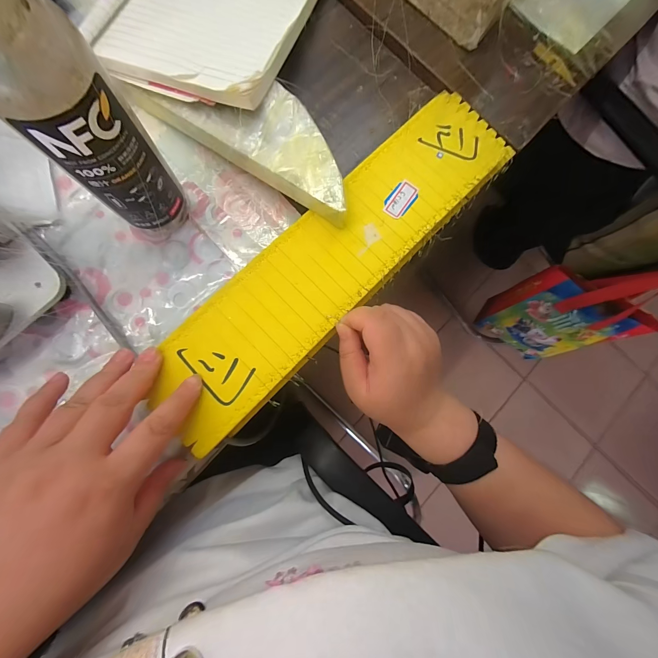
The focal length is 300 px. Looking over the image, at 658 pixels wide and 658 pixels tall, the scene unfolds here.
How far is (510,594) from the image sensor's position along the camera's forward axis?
0.115 m

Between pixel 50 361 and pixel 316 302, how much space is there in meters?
0.210

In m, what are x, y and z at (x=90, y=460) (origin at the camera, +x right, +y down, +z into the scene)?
(-0.128, 0.071, 0.162)

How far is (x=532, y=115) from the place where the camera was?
28.0cm

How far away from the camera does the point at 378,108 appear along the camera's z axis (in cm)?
28.2

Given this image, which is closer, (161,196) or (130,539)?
(130,539)

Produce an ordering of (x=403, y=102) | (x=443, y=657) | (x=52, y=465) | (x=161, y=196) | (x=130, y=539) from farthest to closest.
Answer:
(x=403, y=102)
(x=161, y=196)
(x=130, y=539)
(x=52, y=465)
(x=443, y=657)

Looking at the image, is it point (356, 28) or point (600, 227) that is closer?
point (356, 28)

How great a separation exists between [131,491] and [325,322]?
0.515ft

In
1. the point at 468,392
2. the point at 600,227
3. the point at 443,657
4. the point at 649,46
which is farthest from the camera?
the point at 468,392

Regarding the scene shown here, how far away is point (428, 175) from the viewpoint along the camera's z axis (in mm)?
252

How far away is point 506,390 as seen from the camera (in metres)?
0.905

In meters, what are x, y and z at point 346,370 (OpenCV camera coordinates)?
(0.013, 0.031, 0.231)

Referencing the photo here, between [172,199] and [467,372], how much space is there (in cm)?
94.4

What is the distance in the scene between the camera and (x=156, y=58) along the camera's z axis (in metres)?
0.226

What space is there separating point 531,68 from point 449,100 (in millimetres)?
101

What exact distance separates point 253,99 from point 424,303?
2.683 feet

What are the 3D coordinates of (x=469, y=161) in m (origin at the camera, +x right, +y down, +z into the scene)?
(0.119, -0.142, 0.255)

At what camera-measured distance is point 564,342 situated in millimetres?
651

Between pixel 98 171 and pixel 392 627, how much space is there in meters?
0.253

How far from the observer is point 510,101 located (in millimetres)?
279

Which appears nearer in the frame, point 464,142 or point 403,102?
point 464,142

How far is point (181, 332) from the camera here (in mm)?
223
